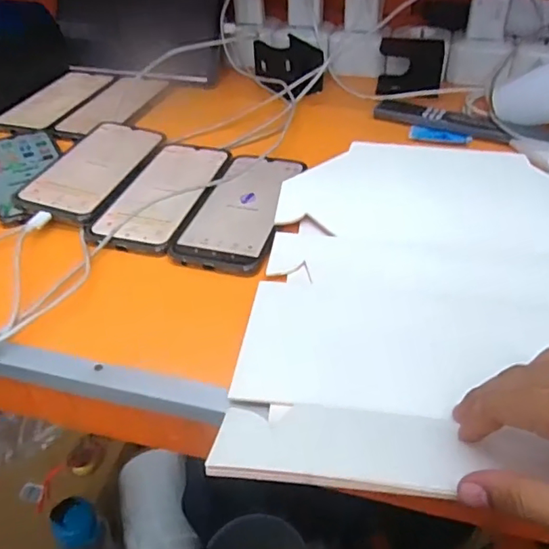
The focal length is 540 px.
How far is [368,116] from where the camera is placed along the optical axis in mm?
631

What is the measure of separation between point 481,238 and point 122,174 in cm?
33.8

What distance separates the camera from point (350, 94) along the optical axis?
0.68 m

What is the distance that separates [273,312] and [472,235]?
187mm

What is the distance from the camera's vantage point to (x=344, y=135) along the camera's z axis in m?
0.60

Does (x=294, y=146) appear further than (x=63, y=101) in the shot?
No

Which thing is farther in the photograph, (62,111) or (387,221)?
(62,111)

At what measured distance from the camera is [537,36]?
2.267 feet

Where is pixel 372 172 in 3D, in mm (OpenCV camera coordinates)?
(91, -95, 492)

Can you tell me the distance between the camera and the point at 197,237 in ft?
1.50

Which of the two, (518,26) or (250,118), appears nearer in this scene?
(250,118)

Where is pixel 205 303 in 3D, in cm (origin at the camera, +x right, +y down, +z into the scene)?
(-5.2, 2.2, 40.7)

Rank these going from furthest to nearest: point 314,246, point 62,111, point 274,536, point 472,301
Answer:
point 274,536 → point 62,111 → point 314,246 → point 472,301

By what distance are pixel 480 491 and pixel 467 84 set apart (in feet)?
1.87

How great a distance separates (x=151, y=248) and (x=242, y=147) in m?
0.18

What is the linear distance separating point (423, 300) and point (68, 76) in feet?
1.95

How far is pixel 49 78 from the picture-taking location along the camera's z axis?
73.4 cm

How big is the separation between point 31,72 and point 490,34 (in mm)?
597

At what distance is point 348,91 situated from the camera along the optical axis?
0.69 meters

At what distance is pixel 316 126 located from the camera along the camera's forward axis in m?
0.63

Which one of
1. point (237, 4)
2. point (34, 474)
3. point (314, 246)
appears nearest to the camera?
point (314, 246)

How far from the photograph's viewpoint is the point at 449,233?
451 mm

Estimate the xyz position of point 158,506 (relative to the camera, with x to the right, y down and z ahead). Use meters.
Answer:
(-0.183, 0.364, 0.854)
